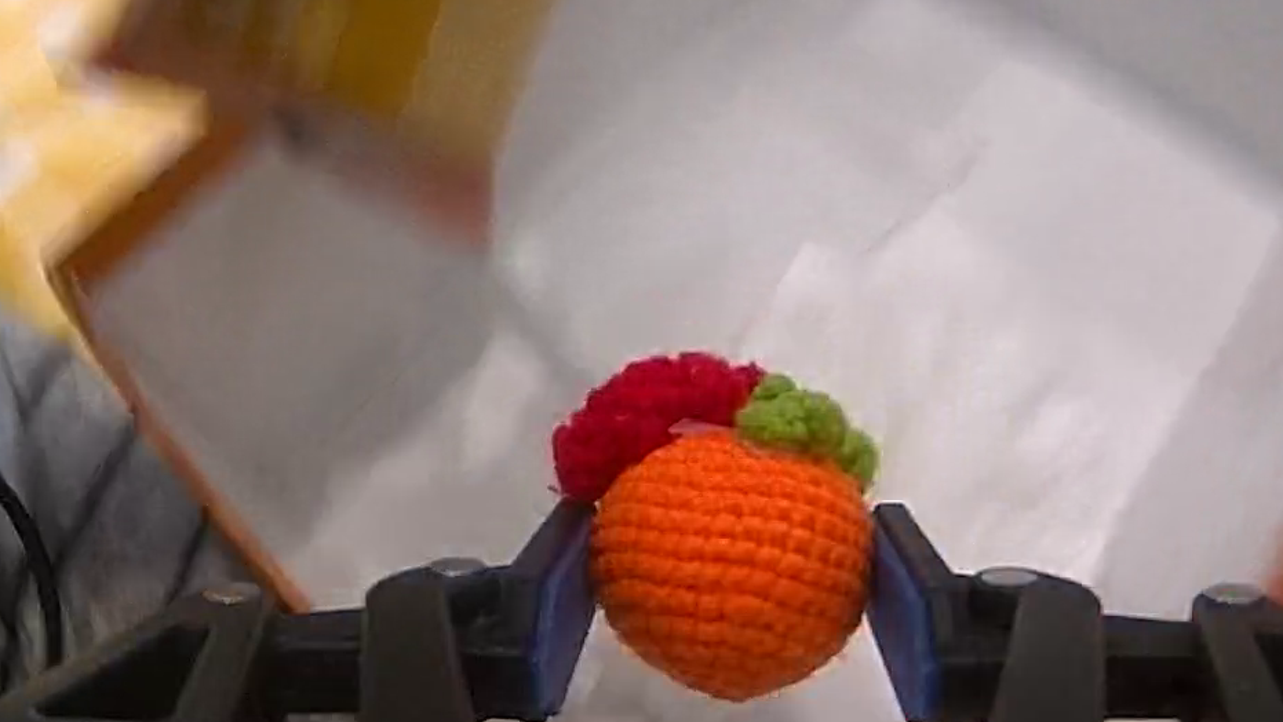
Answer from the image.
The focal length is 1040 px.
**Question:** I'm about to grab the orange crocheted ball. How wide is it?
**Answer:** 1.2 inches

